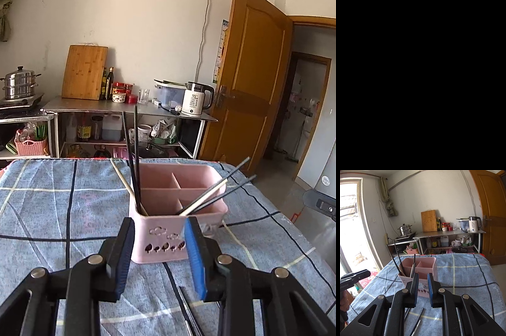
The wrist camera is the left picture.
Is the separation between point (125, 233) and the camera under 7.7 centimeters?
No.
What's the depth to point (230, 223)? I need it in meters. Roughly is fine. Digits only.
0.43
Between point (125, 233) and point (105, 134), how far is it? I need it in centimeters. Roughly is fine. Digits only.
150
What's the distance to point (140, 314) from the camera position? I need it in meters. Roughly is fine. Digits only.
0.21
